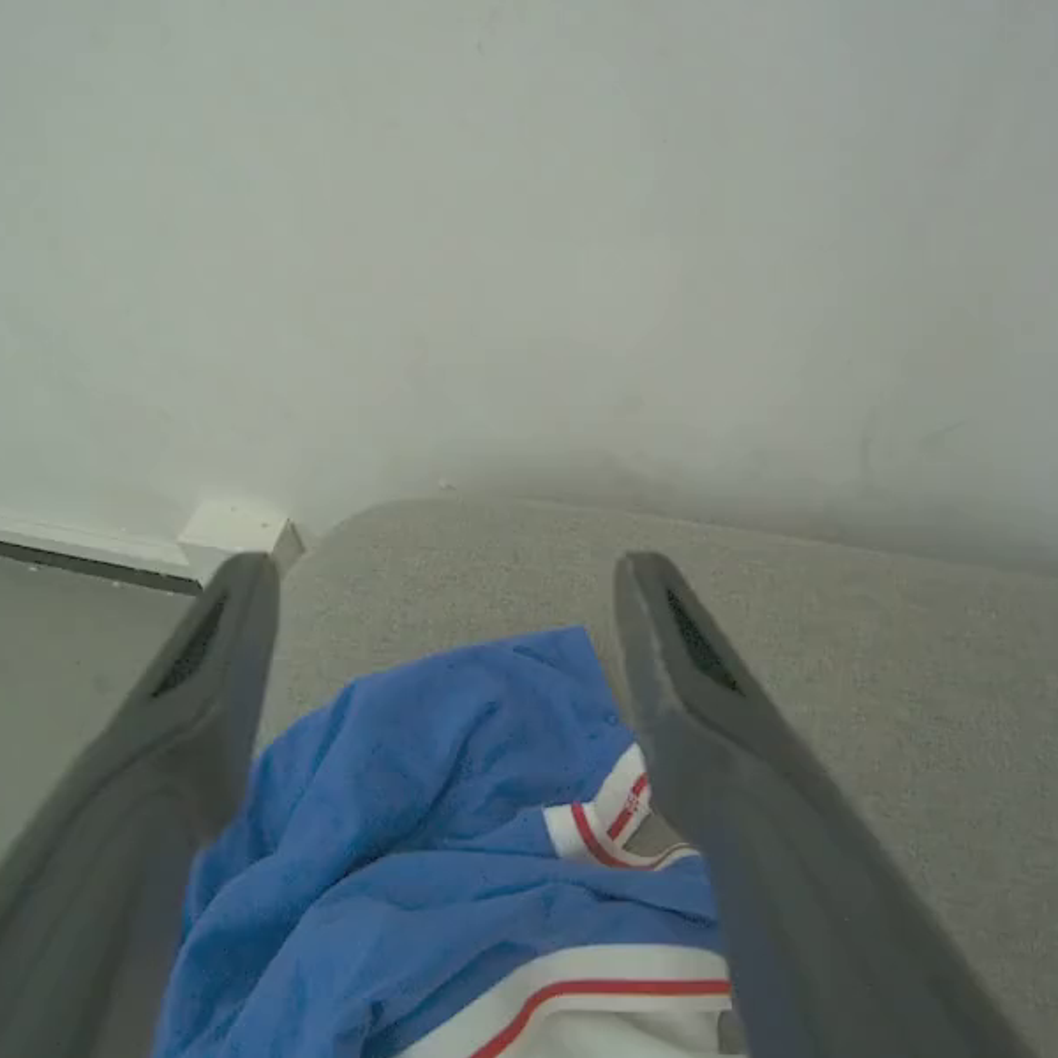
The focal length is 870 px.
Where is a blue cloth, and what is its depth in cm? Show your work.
Location: (387, 887)
Endpoints: (311, 715), (440, 1020)
Apparent size = sqrt((440 - 311)**2 + (1020 - 715)**2) = 331 px
Real size ~ 11.9 cm
Distance from the camera = focal length * real size / apparent size = 870 * 11.9 / 331 = 31.3 cm
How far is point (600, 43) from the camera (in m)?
0.374
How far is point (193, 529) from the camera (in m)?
0.751
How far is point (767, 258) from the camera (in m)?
0.433
